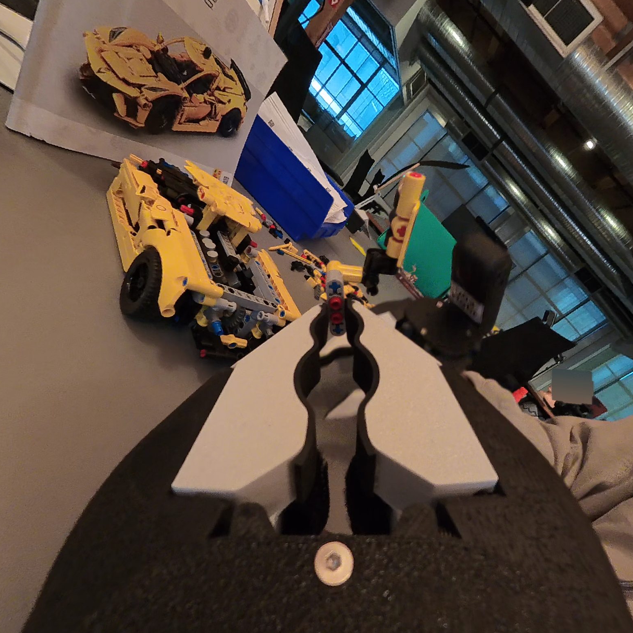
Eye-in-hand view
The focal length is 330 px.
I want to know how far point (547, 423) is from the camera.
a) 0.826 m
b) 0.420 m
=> b
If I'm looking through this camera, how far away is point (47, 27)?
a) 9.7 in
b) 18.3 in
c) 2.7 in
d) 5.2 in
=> a
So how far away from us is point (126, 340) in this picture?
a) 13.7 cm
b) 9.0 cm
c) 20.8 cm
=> c
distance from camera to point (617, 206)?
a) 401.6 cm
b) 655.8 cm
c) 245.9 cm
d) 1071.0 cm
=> a
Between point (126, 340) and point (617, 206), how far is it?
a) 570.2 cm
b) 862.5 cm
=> a
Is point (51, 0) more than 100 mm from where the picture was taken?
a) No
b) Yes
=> b
